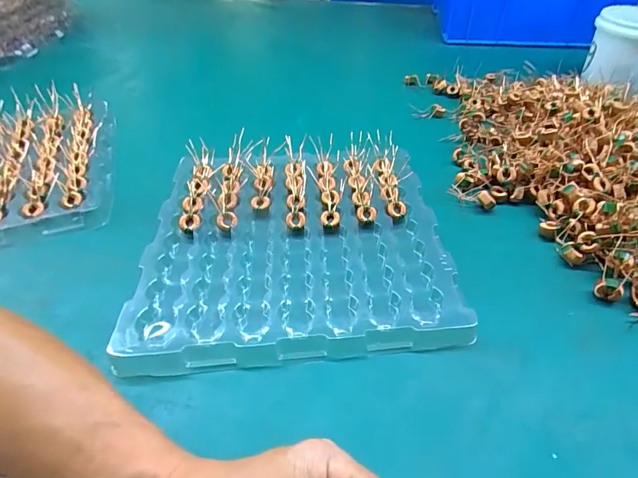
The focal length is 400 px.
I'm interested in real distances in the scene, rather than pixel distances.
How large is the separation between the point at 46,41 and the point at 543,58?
1.049 m

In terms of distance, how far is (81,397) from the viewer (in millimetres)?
244

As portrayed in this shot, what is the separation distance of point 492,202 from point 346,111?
0.800 meters

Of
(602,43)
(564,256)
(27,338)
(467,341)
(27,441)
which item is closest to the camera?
(27,441)

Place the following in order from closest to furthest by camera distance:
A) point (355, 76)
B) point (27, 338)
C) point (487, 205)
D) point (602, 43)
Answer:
point (27, 338)
point (487, 205)
point (602, 43)
point (355, 76)

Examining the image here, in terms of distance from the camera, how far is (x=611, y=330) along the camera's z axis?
1.069 ft

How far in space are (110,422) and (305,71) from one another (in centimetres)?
107.7

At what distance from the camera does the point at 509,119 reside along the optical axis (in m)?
0.575

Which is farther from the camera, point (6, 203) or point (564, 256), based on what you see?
point (6, 203)

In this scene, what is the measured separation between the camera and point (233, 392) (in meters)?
0.308

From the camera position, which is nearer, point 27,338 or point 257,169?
point 27,338

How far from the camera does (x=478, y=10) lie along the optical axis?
33.59 inches

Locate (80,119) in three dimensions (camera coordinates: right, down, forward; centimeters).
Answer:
(-32.5, -16.5, 58.3)

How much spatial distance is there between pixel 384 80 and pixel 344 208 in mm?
796

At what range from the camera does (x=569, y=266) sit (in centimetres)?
38.2

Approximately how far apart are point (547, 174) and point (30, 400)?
1.634 ft

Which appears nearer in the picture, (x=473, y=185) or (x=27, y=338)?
(x=27, y=338)

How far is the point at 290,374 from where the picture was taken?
31.3 centimetres

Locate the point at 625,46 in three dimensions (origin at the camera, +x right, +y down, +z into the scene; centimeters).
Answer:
(52.3, -32.8, 63.4)

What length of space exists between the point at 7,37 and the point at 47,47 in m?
0.064

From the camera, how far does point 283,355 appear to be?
0.319 meters

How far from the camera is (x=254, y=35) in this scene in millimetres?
1197

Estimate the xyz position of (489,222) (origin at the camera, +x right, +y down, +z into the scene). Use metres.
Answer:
(0.198, -0.019, 0.445)
